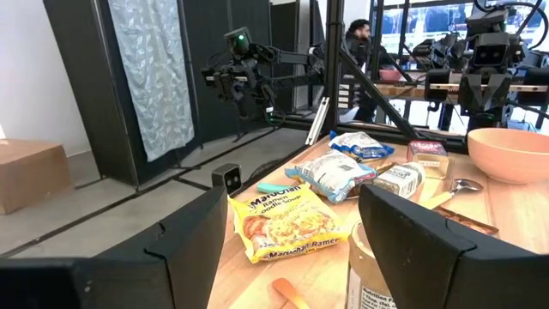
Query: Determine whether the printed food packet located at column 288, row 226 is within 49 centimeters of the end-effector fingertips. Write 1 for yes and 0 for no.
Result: 1
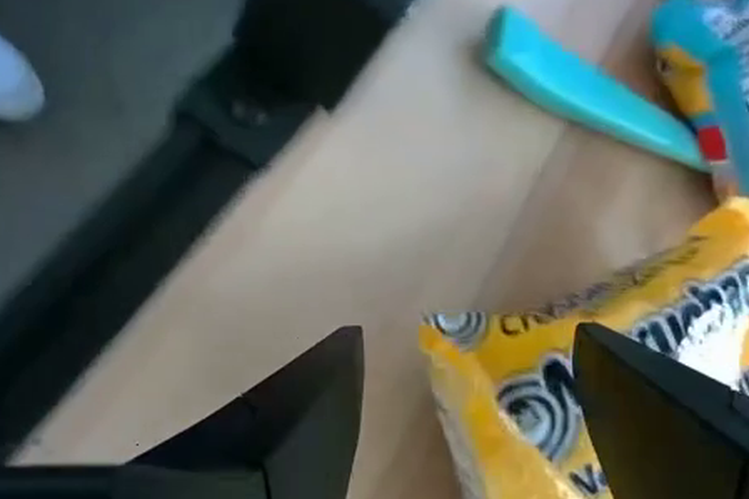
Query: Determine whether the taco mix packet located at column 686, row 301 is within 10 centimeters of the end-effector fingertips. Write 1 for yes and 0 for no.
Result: 1
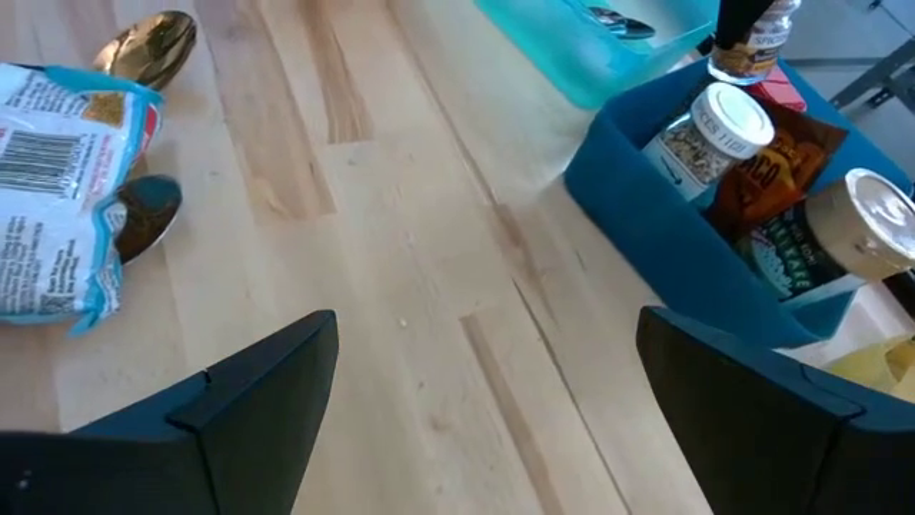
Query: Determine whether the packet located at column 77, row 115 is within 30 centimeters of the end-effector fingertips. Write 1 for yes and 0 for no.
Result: 1
